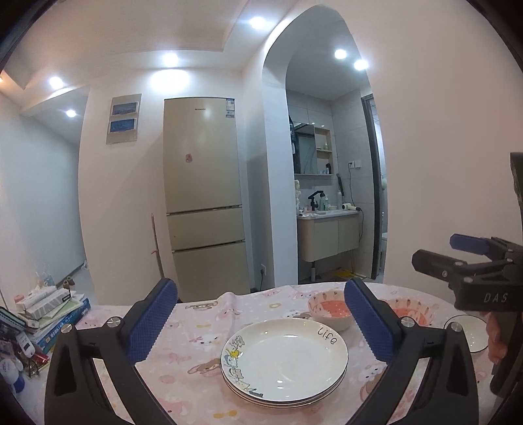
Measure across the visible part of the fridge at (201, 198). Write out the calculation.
Actual size ≈ 50.8 cm
Endpoints: (165, 201), (240, 195)
Size in pixels = √((240 - 165)² + (201 - 195)²) = 75 px
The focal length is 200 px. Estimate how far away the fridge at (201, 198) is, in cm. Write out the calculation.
Depth = focal length · actual size / size in pixels = 200 · 50.8 / 75 = 135.5 cm
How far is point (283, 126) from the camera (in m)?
1.557
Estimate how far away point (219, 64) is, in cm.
159.1
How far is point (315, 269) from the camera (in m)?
2.319
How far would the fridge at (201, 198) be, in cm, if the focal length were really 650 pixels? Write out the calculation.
Depth = focal length · actual size / size in pixels = 650 · 50.8 / 75 = 440.3 cm
